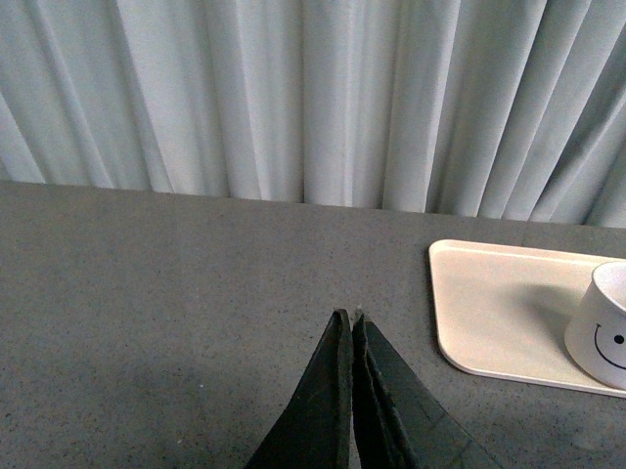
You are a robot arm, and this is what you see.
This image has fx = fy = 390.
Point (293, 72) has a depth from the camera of 22.3 inches.
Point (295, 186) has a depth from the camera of 26.8 inches.
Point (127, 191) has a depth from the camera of 27.7 inches.
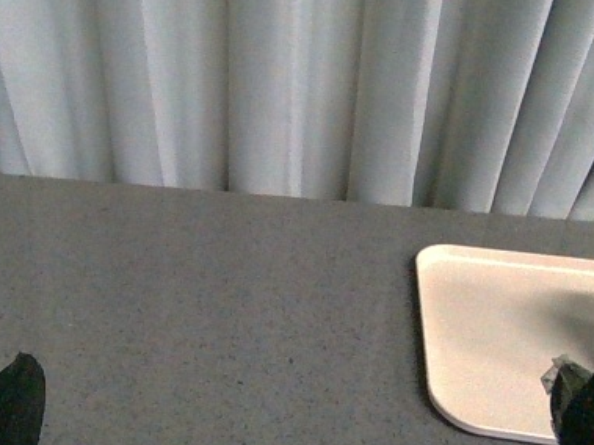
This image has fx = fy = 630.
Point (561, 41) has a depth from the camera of 22.8 inches.
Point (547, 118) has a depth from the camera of 24.5 inches.
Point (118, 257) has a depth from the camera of 22.2 inches.
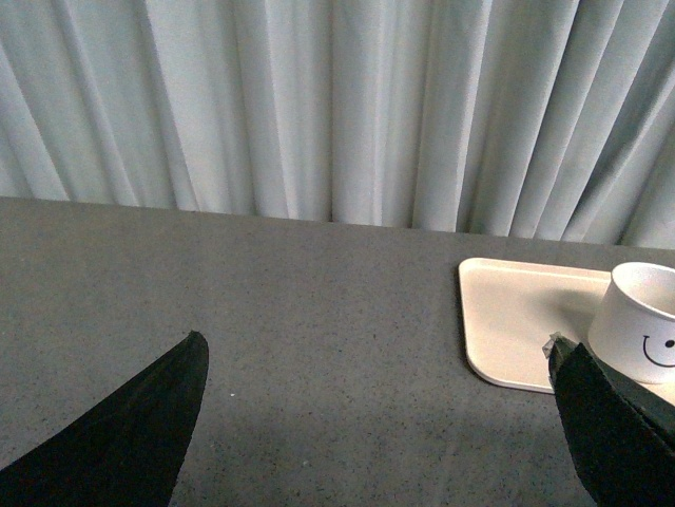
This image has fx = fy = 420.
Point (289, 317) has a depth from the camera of 18.9 inches.
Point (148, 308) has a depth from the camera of 19.3 inches.
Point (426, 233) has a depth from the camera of 27.0 inches.
